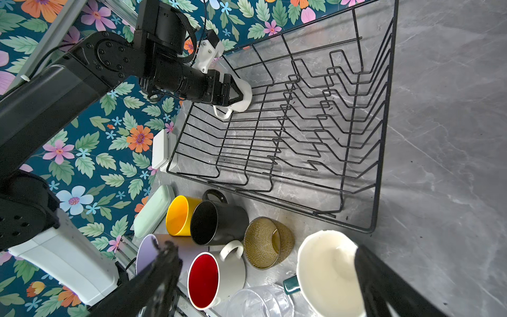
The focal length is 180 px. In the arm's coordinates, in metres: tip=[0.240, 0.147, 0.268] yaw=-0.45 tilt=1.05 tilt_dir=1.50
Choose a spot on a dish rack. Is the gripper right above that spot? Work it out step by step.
Dish rack: pixel (294, 153)
Going straight down, the gripper lands at: (351, 250)
Offset right in the picture ≈ -0.075 m
Offset up in the picture ≈ 0.181 m
Picture right, in the arm's axes = (cos(yaw), sin(yaw)) = (cos(-0.45), sin(-0.45)) = (0.900, -0.435)
Picture up, in the arm's axes = (-sin(yaw), cos(yaw)) = (0.435, 0.900)
Move = offset right × picture right + offset up × picture up = -0.075 × (0.900, -0.435) + 0.181 × (0.435, 0.900) = (0.011, 0.196) m
New position = tip + move = (0.240, 0.147) + (0.011, 0.196) = (0.251, 0.343) m
Length of the move = √(0.011² + 0.196²) = 0.196 m
Lined up (within 0.02 m)? 0.196 ≥ 0.02, so no
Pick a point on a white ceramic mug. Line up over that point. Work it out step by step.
White ceramic mug: pixel (222, 284)
Going straight down, the gripper lands at: (351, 250)
Offset right in the picture ≈ -0.205 m
Offset up in the picture ≈ -0.047 m
Picture right, in the arm's axes = (cos(yaw), sin(yaw)) = (cos(-0.45), sin(-0.45)) = (0.900, -0.435)
Picture up, in the arm's axes = (-sin(yaw), cos(yaw)) = (0.435, 0.900)
Move = offset right × picture right + offset up × picture up = -0.205 × (0.900, -0.435) + (-0.047) × (0.435, 0.900) = (-0.205, 0.047) m
New position = tip + move = (0.240, 0.147) + (-0.205, 0.047) = (0.035, 0.194) m
Length of the move = √((-0.205)² + 0.047²) = 0.210 m
Lined up before the move (within 0.02 m)? 0.210 ≥ 0.02, so no
